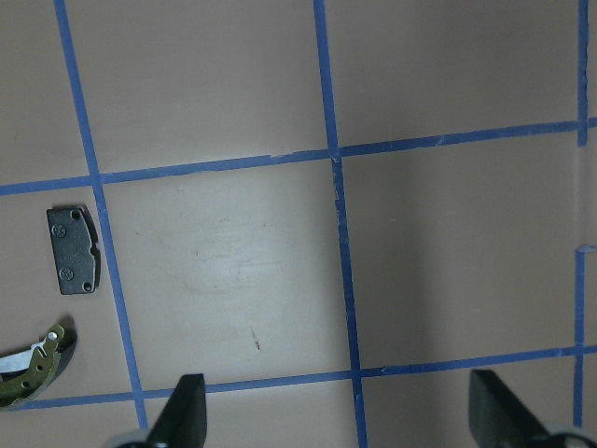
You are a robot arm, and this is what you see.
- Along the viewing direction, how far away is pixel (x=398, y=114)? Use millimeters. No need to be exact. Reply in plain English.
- About 419 mm.
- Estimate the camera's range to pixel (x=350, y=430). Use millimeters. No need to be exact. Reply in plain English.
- That's 485 mm.
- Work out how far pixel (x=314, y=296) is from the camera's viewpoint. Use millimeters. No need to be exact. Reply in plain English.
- Approximately 455 mm.
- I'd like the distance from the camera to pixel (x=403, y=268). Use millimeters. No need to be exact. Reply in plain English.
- Roughly 449 mm.
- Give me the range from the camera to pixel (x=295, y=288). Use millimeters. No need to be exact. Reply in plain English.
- 453 mm or so.
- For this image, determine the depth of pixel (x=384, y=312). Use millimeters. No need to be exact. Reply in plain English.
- It's 458 mm away.
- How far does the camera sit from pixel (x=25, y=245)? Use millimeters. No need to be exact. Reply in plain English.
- 444 mm from the camera.
